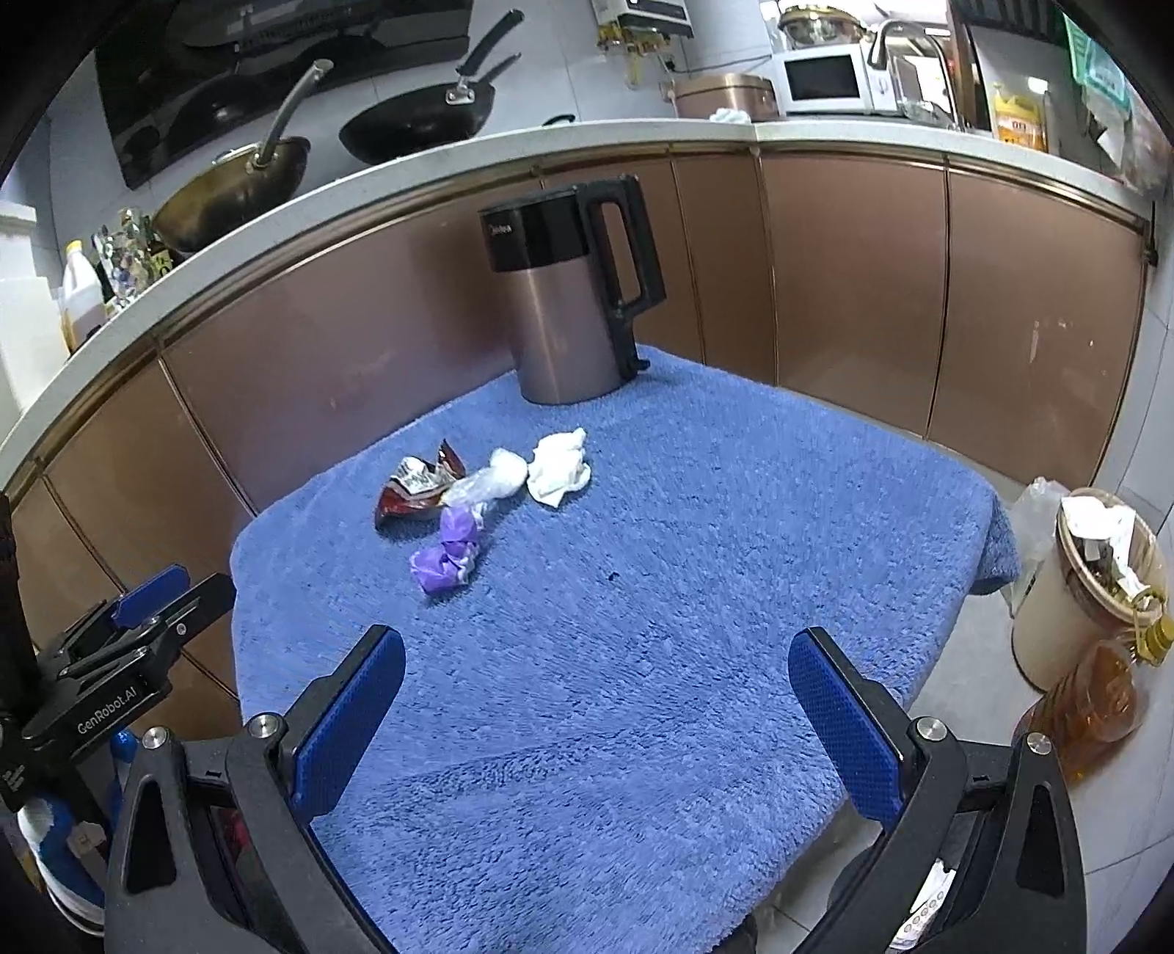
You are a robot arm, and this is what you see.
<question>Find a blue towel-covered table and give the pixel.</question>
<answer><660, 624></answer>
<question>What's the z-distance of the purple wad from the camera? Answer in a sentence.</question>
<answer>Its depth is about 12.6 inches.</answer>
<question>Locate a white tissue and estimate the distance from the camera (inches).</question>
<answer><559, 466>, 15.2 inches</answer>
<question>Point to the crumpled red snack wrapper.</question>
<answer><414, 488></answer>
